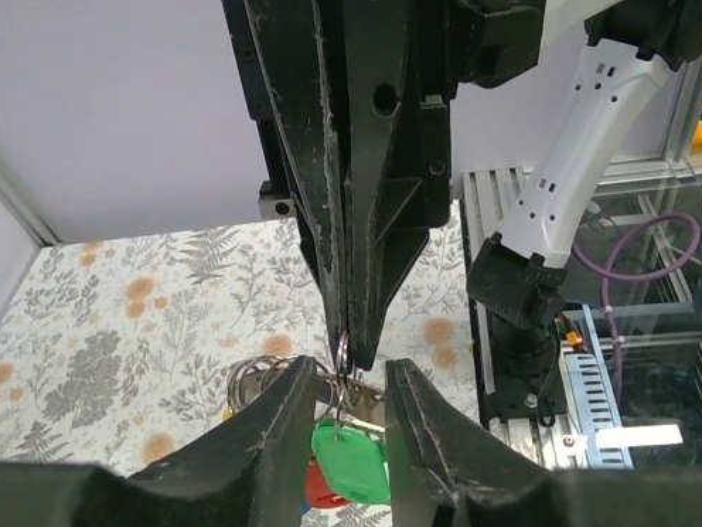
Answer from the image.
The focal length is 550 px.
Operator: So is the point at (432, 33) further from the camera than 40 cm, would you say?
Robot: no
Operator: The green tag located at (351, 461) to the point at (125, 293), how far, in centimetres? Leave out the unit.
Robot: 74.7
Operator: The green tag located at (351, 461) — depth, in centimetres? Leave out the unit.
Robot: 16.0
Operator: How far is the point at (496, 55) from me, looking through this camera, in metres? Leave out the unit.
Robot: 0.287
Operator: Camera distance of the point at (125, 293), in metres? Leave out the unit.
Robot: 0.825
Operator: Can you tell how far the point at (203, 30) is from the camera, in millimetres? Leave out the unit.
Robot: 719
